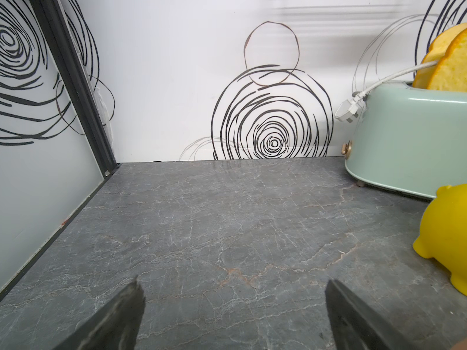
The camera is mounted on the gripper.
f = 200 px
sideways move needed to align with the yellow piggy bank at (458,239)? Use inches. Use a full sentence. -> The left-right offset of the yellow piggy bank at (458,239) with respect to the end effector is 9.4 inches to the right.
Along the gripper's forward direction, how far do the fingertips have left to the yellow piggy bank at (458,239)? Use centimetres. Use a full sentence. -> Along the gripper's pointing direction, the yellow piggy bank at (458,239) lies ahead of the fingertips by 9.5 centimetres.
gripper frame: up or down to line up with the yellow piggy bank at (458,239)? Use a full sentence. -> For pointing at the yellow piggy bank at (458,239), the required vertical shift in the end effector's frame is down.
